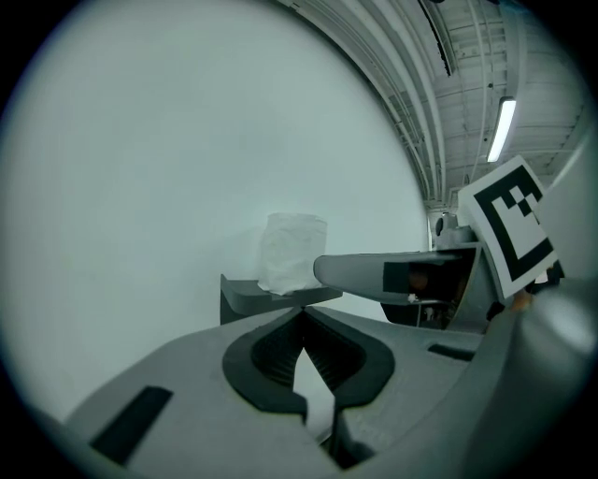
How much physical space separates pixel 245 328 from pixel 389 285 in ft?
0.30

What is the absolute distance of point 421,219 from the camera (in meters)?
1.71

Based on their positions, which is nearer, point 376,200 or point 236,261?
point 236,261

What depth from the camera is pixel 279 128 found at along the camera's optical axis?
0.26 metres

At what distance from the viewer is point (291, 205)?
0.895ft

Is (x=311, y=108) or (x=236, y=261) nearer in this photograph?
(x=236, y=261)

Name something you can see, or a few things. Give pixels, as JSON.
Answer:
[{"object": "roll", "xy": [291, 252]}]

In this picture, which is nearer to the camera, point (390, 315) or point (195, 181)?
point (390, 315)

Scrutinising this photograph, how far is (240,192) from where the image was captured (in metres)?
0.21

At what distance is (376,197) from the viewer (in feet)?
1.76

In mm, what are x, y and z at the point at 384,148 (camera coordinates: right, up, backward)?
(535, 573, -724)

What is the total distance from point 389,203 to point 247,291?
2.514 feet

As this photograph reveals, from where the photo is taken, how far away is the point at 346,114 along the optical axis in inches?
17.64

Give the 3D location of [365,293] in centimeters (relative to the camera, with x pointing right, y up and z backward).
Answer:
(4.5, -3.7, -8.8)

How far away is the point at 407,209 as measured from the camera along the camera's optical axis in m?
0.99

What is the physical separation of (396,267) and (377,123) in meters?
1.11

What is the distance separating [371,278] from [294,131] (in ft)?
1.13

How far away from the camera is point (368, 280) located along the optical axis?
8.7cm
